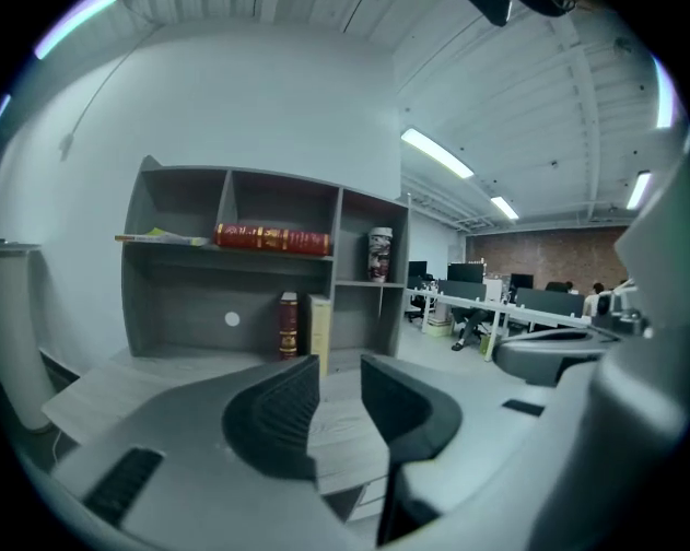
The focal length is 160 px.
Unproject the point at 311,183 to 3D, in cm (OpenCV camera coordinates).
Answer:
(-9.2, -25.2, 41.0)

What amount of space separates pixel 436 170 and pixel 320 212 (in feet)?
9.44

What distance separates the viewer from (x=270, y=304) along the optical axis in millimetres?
514

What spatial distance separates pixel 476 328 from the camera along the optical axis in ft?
8.20

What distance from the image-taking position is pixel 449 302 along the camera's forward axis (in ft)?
7.30

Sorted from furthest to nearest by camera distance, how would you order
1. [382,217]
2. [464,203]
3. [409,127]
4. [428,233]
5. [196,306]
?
[428,233]
[464,203]
[409,127]
[382,217]
[196,306]

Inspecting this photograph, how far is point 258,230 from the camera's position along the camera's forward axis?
0.34m

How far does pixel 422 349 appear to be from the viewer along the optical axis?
206.8 cm

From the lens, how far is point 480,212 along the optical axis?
11.441ft

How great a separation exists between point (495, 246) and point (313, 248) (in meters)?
5.88

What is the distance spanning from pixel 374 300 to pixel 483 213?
491.8cm

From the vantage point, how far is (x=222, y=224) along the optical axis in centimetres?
31.5

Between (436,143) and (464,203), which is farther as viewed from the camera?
(464,203)

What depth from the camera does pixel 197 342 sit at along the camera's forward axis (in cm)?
42.4

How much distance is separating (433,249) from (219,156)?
15.257 feet

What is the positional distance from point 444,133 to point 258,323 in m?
2.87

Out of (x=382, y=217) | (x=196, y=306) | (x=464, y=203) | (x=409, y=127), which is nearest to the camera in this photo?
(x=196, y=306)

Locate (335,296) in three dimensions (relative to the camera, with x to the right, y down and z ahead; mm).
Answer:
(-36, 77, 589)

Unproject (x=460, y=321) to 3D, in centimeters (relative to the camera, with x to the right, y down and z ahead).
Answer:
(202.7, 81.6, 248.5)

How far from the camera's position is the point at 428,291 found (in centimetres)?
262.0

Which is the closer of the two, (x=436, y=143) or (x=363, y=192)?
(x=363, y=192)

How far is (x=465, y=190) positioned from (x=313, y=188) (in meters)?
3.74

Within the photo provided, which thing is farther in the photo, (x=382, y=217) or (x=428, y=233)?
(x=428, y=233)
